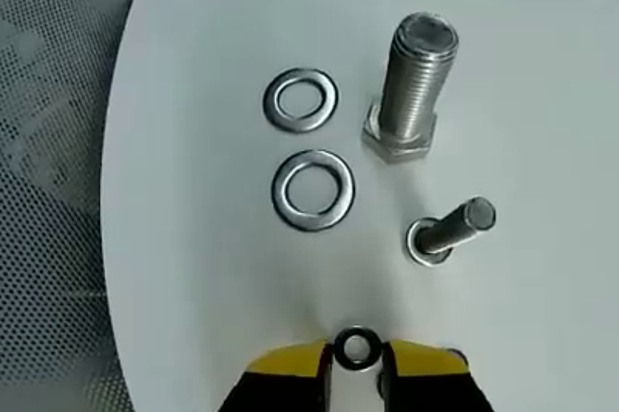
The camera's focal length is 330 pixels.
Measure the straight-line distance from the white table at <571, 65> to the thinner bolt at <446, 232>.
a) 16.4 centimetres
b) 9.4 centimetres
a
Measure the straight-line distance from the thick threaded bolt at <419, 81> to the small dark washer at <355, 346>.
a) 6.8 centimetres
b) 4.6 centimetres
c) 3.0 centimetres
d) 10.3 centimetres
d
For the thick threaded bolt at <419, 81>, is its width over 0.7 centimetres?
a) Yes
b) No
a
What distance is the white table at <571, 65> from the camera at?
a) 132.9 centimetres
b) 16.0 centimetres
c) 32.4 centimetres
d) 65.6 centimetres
b
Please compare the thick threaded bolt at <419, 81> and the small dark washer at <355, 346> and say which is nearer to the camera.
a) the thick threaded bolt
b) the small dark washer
a
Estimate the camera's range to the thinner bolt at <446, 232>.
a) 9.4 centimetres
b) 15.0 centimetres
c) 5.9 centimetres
a
